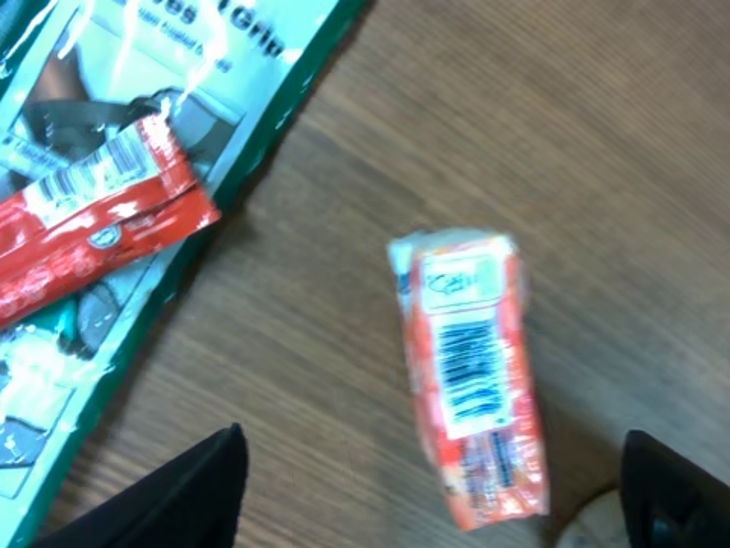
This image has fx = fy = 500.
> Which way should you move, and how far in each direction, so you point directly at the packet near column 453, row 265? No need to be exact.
0.00 m to the right, 0.03 m up
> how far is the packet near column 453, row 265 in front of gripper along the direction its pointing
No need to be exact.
0.02 m
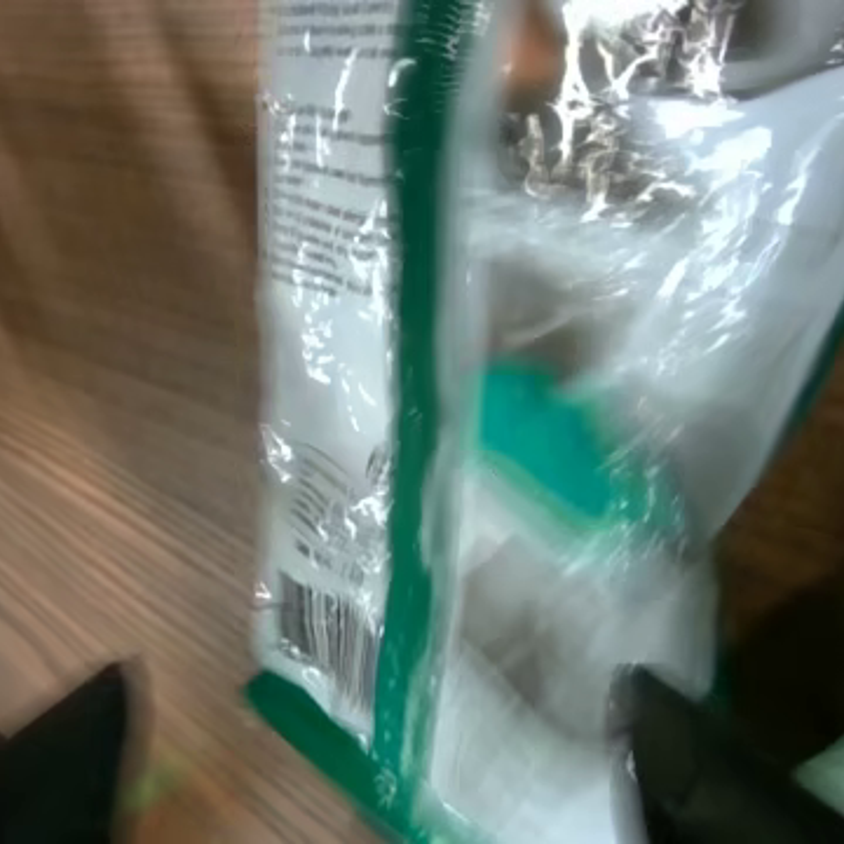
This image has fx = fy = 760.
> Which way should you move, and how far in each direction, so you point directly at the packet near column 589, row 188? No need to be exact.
0.04 m to the right, 0.05 m up
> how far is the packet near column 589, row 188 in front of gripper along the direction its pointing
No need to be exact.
0.07 m
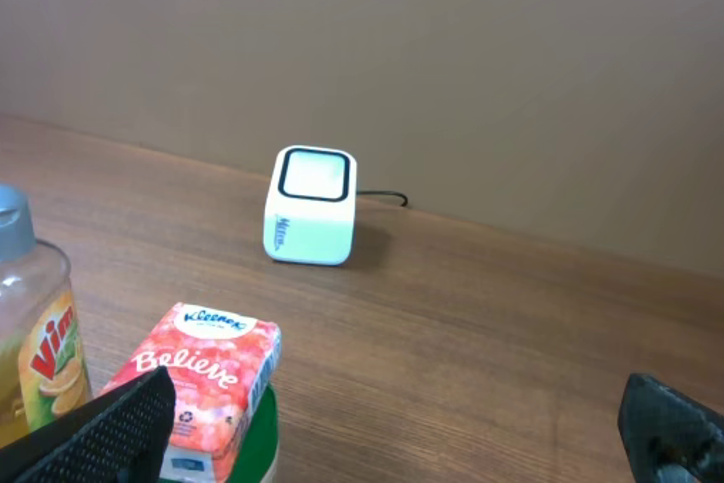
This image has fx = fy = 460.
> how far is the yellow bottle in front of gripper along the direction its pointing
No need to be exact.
0.08 m
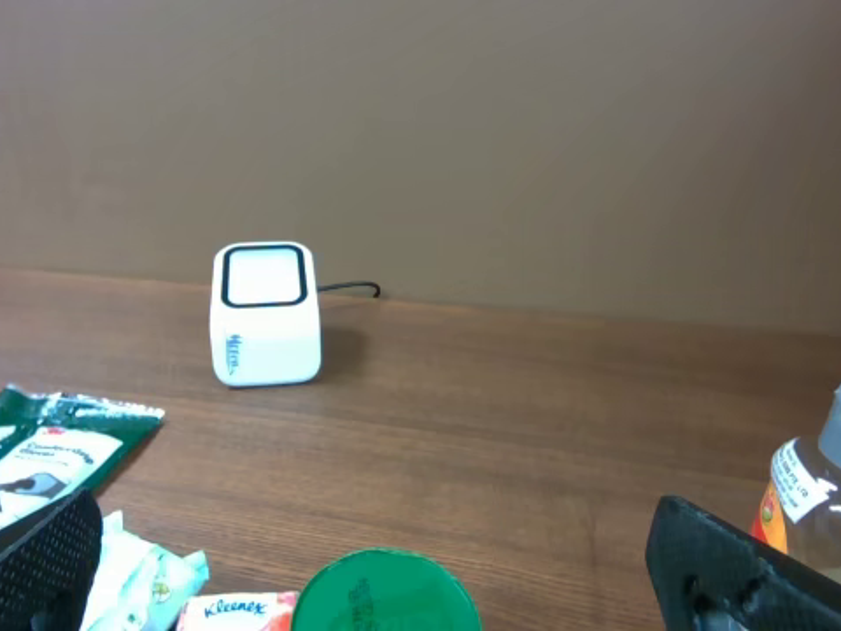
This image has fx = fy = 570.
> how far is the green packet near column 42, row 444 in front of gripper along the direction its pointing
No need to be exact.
0.24 m
